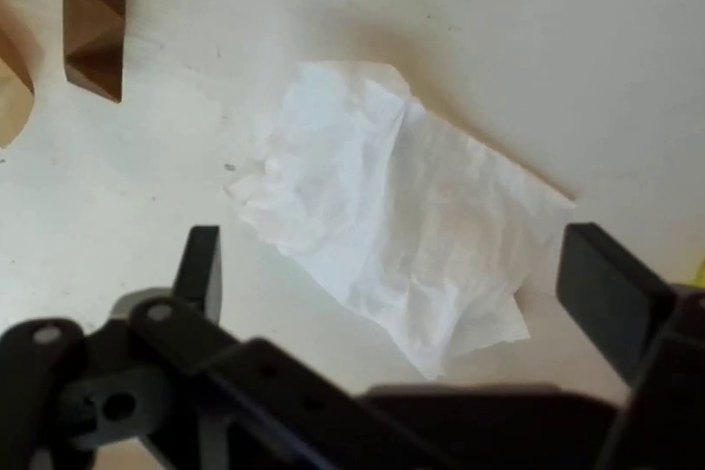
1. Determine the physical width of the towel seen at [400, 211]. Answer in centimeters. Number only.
10.0
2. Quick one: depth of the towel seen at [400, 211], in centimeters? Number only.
28.0
